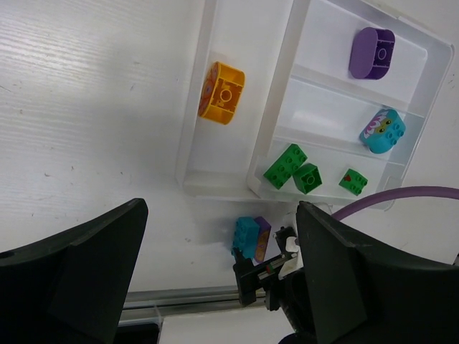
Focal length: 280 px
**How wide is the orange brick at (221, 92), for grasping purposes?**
Approx. 4.2 centimetres.

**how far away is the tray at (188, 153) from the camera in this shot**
Approx. 32.4 centimetres.

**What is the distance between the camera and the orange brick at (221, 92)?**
Approx. 30.1 centimetres.

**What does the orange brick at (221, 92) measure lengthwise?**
Approx. 6.1 centimetres.

